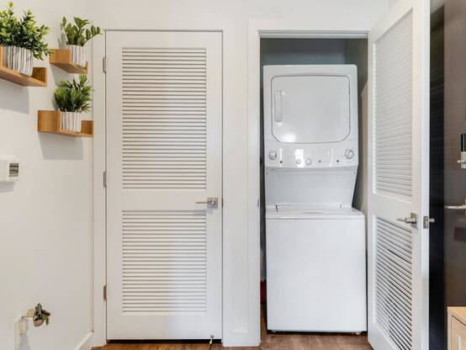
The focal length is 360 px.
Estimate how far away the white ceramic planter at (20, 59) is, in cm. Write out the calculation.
Edge pixels: (3, 61), (33, 61)
Actual size ≈ 11.2 cm
Apparent size = 33 - 3 = 30 px
Distance from the camera = focal length · actual size / apparent size = 360 · 11.2 / 30 = 134.4 cm
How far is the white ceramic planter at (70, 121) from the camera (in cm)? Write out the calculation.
Edge pixels: (60, 121), (81, 121)
Actual size ≈ 10.2 cm
Apparent size = 81 - 60 = 21 px
Distance from the camera = focal length · actual size / apparent size = 360 · 10.2 / 21 = 174.9 cm
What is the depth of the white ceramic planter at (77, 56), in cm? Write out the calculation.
Edge pixels: (77, 45), (77, 66)
Actual size ≈ 10.6 cm
Apparent size = 66 - 45 = 21 px
Distance from the camera = focal length · actual size / apparent size = 360 · 10.6 / 21 = 181.7 cm
